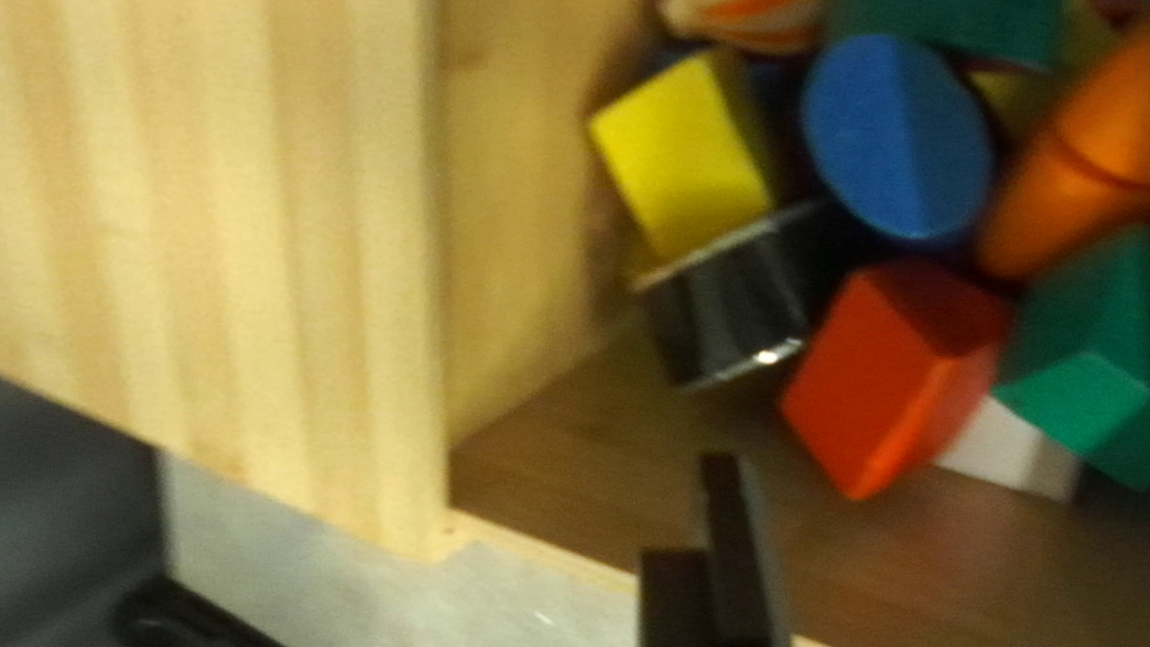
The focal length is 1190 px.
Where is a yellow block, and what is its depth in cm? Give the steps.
Pixel: (682, 133)
Edges: (655, 75), (730, 230)
Apparent size = sqrt((730 - 655)**2 + (230 - 75)**2) = 172 px
Physical size ~ 3.9 cm
Depth = focal length * physical size / apparent size = 1190 * 3.9 / 172 = 27.0 cm
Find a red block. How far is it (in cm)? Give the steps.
Pixel: (894, 377)
Edges: (835, 483), (952, 274)
Apparent size = sqrt((952 - 835)**2 + (483 - 274)**2) = 240 px
Physical size ~ 5.1 cm
Depth = focal length * physical size / apparent size = 1190 * 5.1 / 240 = 25.3 cm
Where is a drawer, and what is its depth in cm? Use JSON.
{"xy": [241, 84], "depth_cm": 24.0}
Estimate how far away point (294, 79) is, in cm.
23.3
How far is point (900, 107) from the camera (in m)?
0.237
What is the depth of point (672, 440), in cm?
28.9
